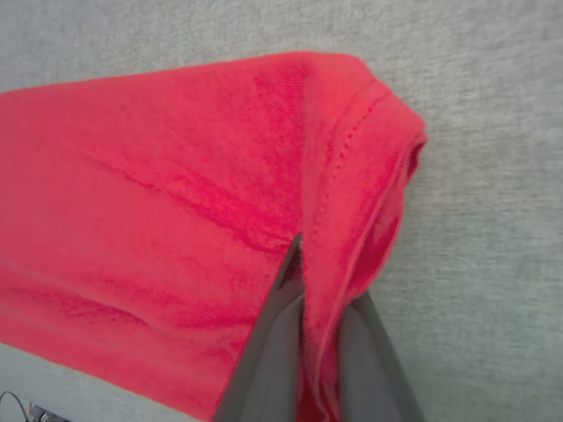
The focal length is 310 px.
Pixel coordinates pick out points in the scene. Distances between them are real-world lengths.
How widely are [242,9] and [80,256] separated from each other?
0.133 meters

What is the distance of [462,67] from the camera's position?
0.086m

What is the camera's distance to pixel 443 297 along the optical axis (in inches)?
3.63

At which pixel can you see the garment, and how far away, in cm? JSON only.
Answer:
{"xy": [154, 207], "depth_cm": 13.5}

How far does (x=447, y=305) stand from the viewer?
9.2cm

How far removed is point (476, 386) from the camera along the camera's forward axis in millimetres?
90

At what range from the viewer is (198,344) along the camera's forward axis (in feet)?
0.428

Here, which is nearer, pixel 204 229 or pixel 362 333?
pixel 362 333

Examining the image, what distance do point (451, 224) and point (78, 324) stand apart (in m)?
0.182

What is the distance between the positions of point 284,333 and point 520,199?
7.4 centimetres

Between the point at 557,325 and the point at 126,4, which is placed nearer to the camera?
the point at 557,325

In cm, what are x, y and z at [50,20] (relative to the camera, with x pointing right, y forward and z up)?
(-11.8, 16.3, 9.7)

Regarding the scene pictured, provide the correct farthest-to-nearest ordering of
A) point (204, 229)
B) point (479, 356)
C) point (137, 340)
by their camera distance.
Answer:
point (137, 340) > point (204, 229) > point (479, 356)

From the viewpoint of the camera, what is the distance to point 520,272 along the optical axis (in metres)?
0.083

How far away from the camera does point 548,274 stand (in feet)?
0.263

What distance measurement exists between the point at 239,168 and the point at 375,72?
55 mm

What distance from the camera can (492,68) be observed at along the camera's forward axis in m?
0.083

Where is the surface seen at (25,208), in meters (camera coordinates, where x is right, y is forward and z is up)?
(-0.134, 0.171, 0.001)
